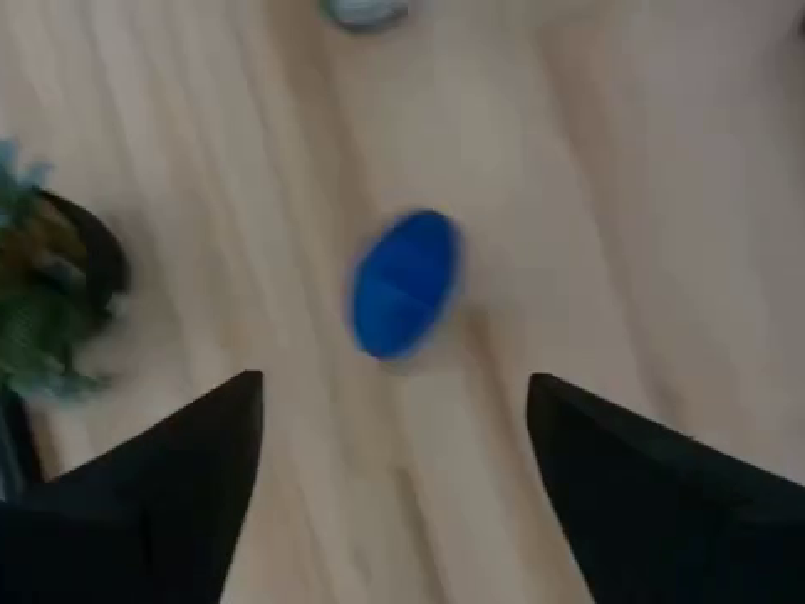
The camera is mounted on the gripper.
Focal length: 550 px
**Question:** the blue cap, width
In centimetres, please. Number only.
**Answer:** 3.9

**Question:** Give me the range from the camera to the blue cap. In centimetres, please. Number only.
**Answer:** 21.9

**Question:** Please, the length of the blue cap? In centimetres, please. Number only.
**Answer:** 6.5

